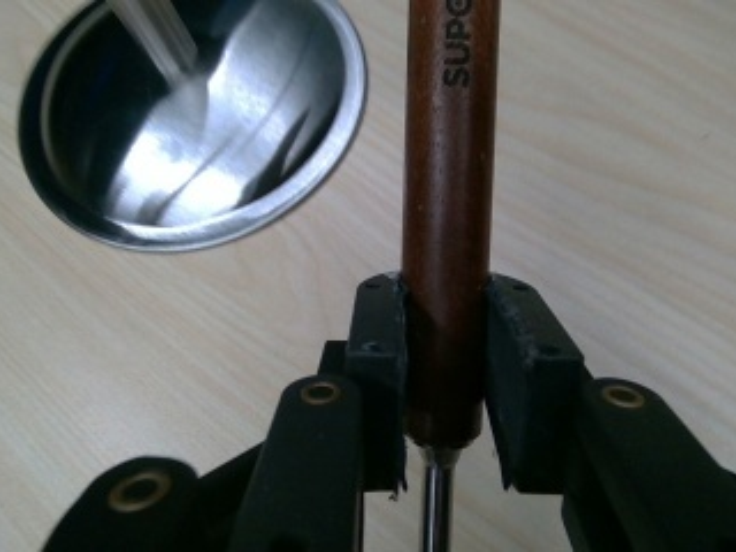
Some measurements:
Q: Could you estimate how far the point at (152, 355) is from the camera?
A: 0.181 m
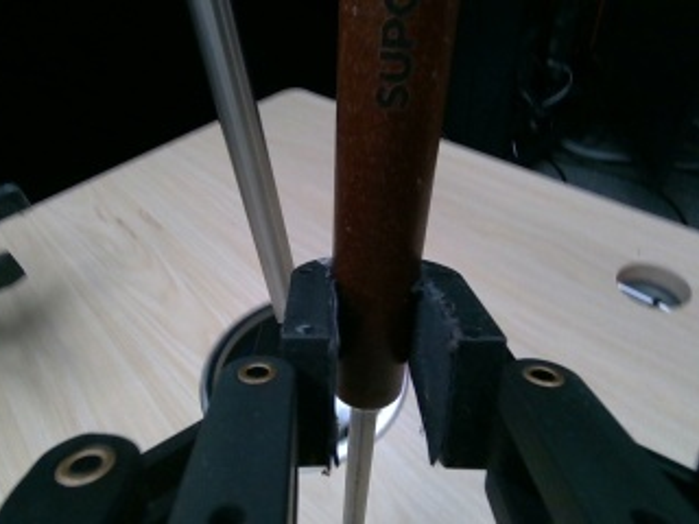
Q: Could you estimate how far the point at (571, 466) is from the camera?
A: 0.053 m
